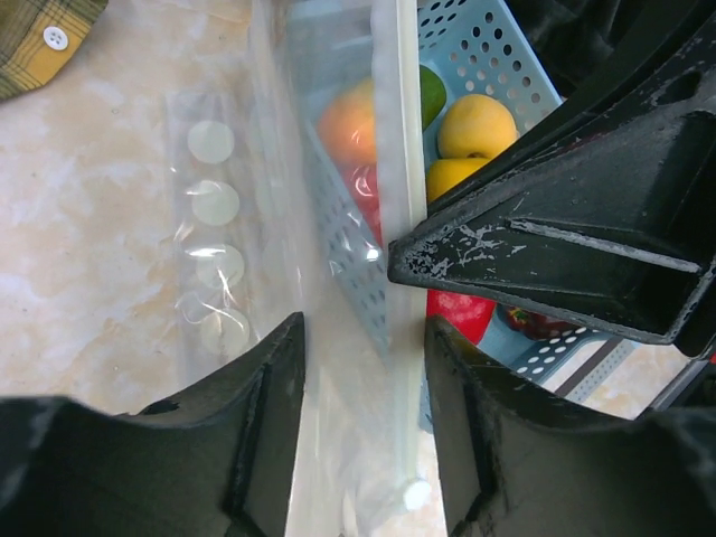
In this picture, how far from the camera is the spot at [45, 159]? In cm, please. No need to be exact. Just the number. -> 26
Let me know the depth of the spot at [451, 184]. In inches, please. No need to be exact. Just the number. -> 12
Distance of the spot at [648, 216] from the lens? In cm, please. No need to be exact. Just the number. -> 12
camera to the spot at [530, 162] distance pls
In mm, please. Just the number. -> 112
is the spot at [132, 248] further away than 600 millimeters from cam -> Nope.
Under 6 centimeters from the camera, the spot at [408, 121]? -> Nope.
